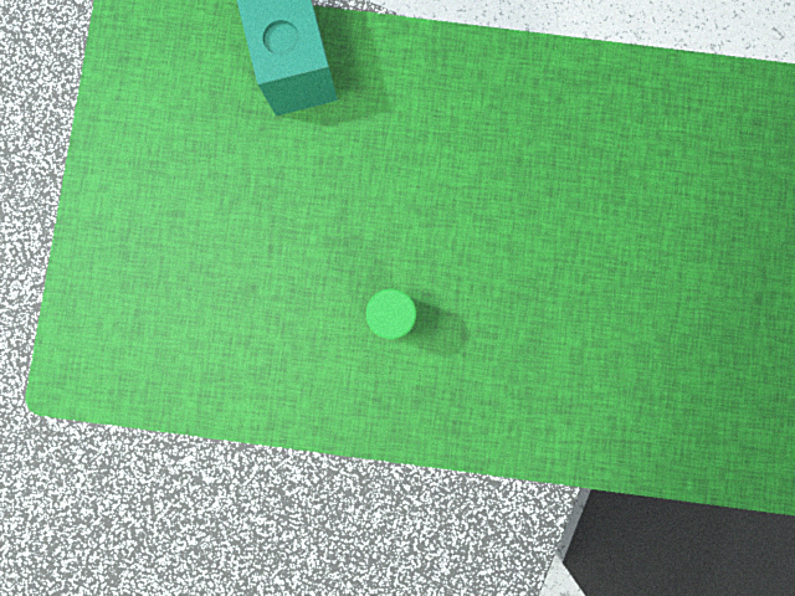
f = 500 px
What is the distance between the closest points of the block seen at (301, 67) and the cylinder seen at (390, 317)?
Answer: 13.7 cm
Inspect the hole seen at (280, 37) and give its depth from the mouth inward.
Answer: 0.4 cm
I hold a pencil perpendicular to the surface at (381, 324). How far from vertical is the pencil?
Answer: 1 deg
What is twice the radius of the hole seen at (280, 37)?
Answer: 2.2 cm
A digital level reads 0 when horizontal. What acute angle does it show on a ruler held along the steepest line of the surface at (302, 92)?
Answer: 90 deg
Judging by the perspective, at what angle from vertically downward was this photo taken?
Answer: 4 deg
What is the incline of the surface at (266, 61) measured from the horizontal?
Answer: 0 deg
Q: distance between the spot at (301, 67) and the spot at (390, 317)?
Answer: 15.8 cm
